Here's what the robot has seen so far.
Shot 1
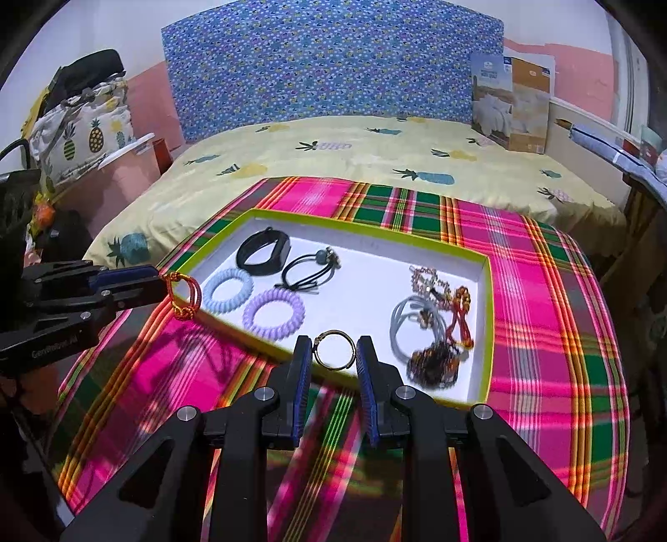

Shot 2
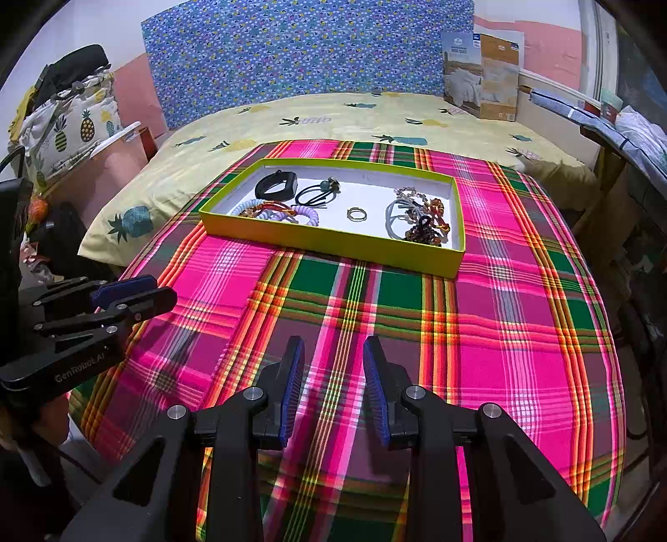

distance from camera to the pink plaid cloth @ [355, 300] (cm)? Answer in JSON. {"answer_cm": 20.9}
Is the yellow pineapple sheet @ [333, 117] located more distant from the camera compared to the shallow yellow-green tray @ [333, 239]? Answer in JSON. {"answer": true}
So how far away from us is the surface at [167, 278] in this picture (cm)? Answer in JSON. {"answer_cm": 23.8}
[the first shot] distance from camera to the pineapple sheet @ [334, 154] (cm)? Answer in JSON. {"answer_cm": 77.3}
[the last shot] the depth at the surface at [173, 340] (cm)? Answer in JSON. {"answer_cm": 18.9}
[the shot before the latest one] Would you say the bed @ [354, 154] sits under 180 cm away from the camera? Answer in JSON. {"answer": true}
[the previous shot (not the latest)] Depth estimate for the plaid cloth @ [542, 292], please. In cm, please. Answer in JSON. {"answer_cm": 21.5}
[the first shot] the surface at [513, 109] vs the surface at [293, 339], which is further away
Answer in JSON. {"answer": "surface at [513, 109]"}
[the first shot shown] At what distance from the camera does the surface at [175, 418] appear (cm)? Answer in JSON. {"answer_cm": 6.1}
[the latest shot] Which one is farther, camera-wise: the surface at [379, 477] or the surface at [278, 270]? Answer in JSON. {"answer": "surface at [278, 270]"}
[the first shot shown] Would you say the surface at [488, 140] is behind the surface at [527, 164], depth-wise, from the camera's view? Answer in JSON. {"answer": true}
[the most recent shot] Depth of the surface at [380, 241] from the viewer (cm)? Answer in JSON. {"answer_cm": 20.8}
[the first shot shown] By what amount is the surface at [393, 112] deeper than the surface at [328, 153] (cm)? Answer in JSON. {"answer_cm": 40.9}
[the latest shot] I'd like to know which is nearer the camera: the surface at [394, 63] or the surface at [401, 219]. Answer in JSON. {"answer": "surface at [401, 219]"}
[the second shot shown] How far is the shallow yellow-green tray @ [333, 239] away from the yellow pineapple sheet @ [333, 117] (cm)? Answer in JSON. {"answer_cm": 91.2}
